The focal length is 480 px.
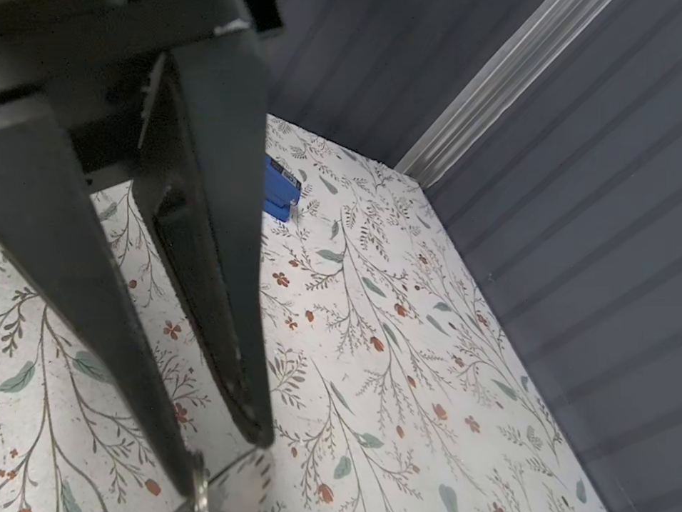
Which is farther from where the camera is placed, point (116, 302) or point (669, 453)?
point (669, 453)

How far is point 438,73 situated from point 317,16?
0.20 metres

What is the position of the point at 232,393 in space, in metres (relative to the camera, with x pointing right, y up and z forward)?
(-0.026, -0.031, 0.113)

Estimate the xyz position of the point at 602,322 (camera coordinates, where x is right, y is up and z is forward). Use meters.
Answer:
(0.271, -0.070, 0.628)

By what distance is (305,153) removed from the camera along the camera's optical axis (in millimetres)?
635

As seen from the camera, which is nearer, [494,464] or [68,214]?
[68,214]

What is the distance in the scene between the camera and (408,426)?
419mm

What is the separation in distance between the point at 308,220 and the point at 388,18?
301mm

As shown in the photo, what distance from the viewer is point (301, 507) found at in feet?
0.98

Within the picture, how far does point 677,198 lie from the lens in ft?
2.01

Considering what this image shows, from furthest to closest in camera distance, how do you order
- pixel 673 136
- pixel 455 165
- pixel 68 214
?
pixel 455 165 > pixel 673 136 > pixel 68 214

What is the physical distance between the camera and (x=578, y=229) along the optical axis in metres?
0.67

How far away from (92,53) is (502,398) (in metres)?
0.54

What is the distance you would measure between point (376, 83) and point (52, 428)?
627mm

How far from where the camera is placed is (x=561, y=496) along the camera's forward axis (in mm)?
501

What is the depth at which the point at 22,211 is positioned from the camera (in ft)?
0.23

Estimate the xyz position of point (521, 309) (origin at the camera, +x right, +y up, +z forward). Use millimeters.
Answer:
(214, -65, 697)

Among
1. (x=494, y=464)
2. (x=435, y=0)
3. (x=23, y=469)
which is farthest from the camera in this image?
(x=435, y=0)

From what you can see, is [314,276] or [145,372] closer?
[145,372]

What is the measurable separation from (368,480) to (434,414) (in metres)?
0.12

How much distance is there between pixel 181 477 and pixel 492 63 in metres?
0.77

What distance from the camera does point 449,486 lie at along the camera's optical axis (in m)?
0.41

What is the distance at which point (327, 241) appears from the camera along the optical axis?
1.729 ft
